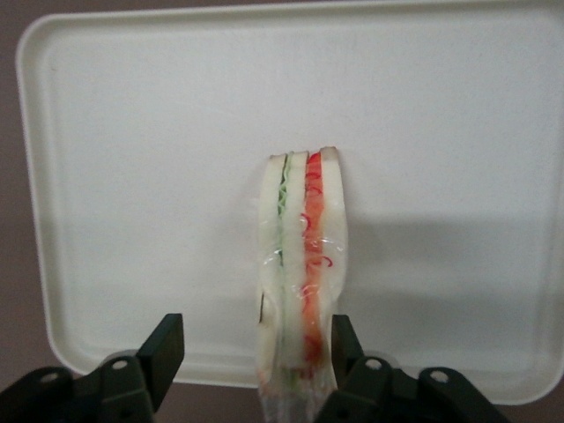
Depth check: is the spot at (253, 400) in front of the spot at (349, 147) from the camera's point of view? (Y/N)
N
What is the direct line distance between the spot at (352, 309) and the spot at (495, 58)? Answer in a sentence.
The distance of the spot at (352, 309) from the spot at (495, 58) is about 19.1 centimetres.
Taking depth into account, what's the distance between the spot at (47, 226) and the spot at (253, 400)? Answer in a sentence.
The actual distance between the spot at (47, 226) and the spot at (253, 400) is close to 21.4 centimetres.
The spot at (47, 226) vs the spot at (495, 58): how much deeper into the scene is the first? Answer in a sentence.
Along the viewing axis, the spot at (47, 226) lies beyond the spot at (495, 58) by 5.1 centimetres.
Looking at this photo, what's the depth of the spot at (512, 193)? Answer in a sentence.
The estimated depth of the spot at (512, 193) from the camera is 22.6 centimetres.
